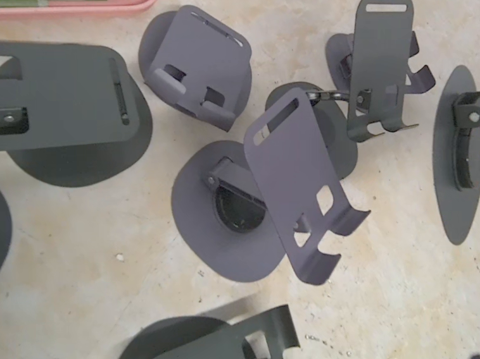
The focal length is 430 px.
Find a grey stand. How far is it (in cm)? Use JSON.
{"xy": [59, 110], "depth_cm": 21.4}
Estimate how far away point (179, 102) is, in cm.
25.7
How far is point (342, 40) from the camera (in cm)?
40.1
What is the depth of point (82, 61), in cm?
23.3
